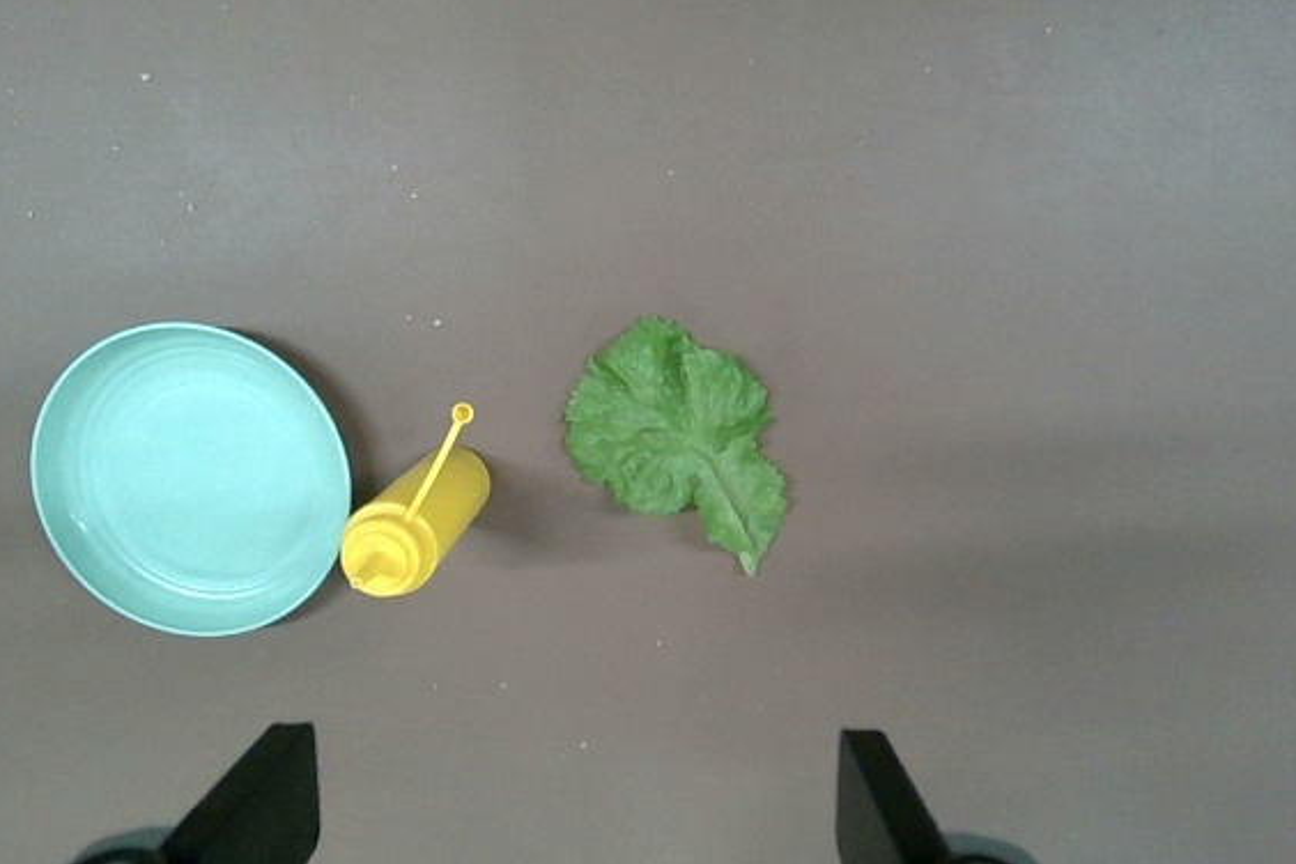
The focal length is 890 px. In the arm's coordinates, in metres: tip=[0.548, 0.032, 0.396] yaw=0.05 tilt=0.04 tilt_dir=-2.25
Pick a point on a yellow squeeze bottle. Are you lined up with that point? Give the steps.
Yellow squeeze bottle: at (400, 536)
Going straight down, the gripper lands at: (638, 432)
Error right in the picture ≈ -0.106 m
Error up in the picture ≈ -0.026 m
Picture right, in the arm's axes = (cos(yaw), sin(yaw)) = (cos(0.05), sin(0.05)) = (0.999, 0.050)
Picture up, in the arm's axes = (-sin(yaw), cos(yaw)) = (-0.050, 0.999)
Move = error right · picture right + error up · picture up = -0.106 · (0.999, 0.050) + (-0.026) · (-0.050, 0.999) = (-0.105, -0.031) m
Target = tip + move = (0.548, 0.032) + (-0.105, -0.031) = (0.443, 0.001) m
Length of the move = √((-0.105)² + (-0.031)²) = 0.109 m
Lined up (within 0.02 m)? 0.109 ≥ 0.02, so no
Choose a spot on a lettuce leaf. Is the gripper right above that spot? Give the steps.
Lettuce leaf: at (667, 412)
Going straight down, the gripper lands at: (638, 432)
Error right in the picture ≈ 0.018 m
Error up in the picture ≈ 0.012 m
Picture right, in the arm's axes = (cos(yaw), sin(yaw)) = (cos(0.05), sin(0.05)) = (0.999, 0.050)
Picture up, in the arm's axes = (-sin(yaw), cos(yaw)) = (-0.050, 0.999)
Move = error right · picture right + error up · picture up = 0.018 · (0.999, 0.050) + 0.012 · (-0.050, 0.999) = (0.017, 0.013) m
Target = tip + move = (0.548, 0.032) + (0.017, 0.013) = (0.565, 0.045) m
Length of the move = √(0.017² + 0.013²) = 0.021 m
Lined up (within 0.02 m)? 0.021 ≥ 0.02, so no
